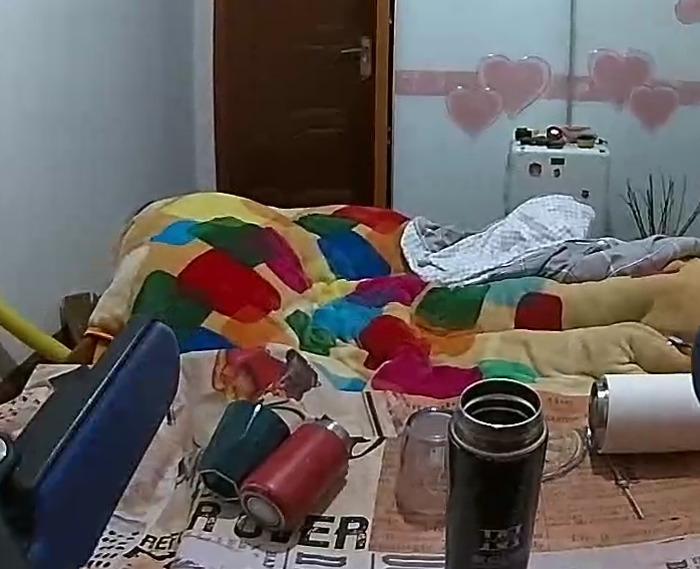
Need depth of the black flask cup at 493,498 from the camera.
Around 37.6 centimetres.

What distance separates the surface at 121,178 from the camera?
Around 235.4 centimetres.

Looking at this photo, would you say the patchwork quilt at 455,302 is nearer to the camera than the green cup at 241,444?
No.

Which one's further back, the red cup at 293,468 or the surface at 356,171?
The surface at 356,171.

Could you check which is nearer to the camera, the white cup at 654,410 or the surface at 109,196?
The white cup at 654,410.

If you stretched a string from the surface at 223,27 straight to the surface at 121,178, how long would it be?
Around 109.3 centimetres.

